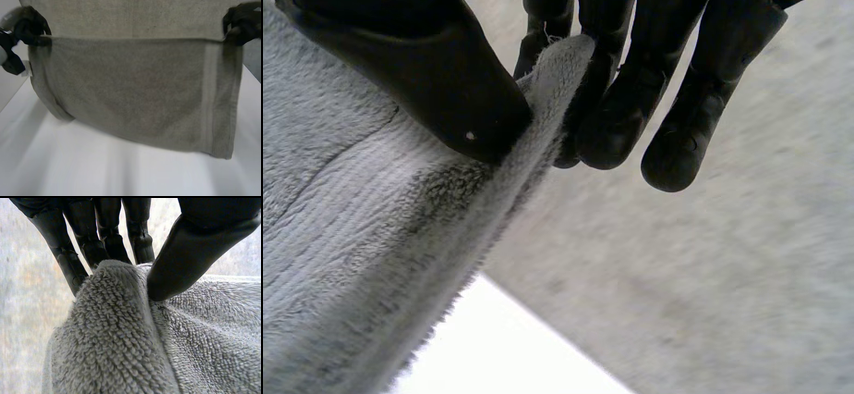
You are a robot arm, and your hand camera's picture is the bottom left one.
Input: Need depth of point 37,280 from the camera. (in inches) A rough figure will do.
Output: Roughly 20 in from the viewpoint.
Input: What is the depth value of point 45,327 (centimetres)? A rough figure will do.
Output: Estimated at 52 cm.
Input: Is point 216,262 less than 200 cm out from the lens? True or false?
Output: True
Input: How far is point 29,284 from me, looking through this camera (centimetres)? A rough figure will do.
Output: It's 51 cm away.
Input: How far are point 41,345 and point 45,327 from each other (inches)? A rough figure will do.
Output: Straight line: 2 in.
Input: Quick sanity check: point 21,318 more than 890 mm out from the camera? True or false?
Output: False
